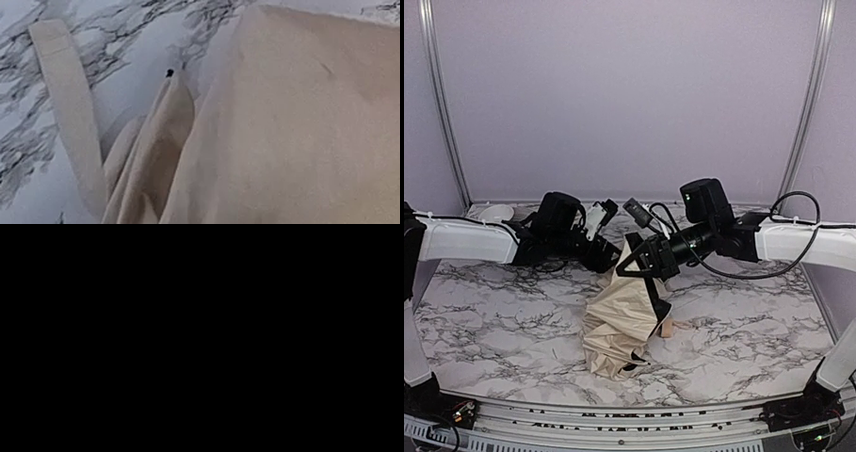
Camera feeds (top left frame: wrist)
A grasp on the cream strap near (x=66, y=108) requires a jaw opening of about 0.027 metres.
